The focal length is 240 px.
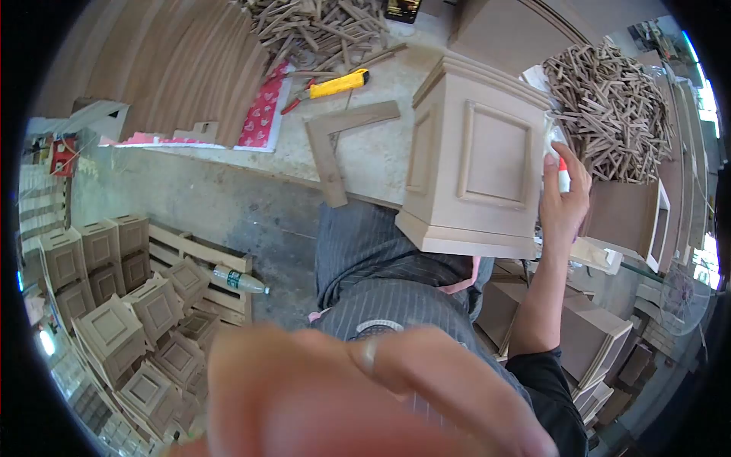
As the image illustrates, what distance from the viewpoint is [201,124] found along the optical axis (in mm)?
306

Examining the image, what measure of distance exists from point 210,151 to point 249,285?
0.835 meters

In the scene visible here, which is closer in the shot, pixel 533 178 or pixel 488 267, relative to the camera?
pixel 533 178

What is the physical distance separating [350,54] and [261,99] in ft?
0.715

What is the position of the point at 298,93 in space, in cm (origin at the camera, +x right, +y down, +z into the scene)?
(-16.2, -27.5, 42.8)

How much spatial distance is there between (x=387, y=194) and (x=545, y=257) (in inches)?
12.92

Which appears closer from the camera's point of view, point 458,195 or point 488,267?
point 458,195

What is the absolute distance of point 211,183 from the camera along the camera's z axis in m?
1.021

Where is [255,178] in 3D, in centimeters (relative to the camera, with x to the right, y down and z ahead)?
(-58.9, -22.1, 104.9)

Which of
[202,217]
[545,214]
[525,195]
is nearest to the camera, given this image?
[545,214]

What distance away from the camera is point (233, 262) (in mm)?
1020

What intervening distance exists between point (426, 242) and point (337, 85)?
36.2cm

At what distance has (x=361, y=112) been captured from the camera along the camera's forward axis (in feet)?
1.468

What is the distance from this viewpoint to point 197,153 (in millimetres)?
420

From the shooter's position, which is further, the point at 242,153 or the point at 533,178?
the point at 242,153

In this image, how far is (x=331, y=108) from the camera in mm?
455

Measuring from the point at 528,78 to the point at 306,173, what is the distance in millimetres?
660

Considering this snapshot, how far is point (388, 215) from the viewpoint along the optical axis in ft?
1.677

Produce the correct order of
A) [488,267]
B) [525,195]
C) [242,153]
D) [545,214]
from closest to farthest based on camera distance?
[545,214] → [525,195] → [242,153] → [488,267]

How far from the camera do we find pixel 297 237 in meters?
1.156

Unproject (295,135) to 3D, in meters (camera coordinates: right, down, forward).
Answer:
(-0.167, -0.184, 0.450)

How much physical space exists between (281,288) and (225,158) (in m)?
0.917

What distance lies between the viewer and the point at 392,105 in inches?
17.94
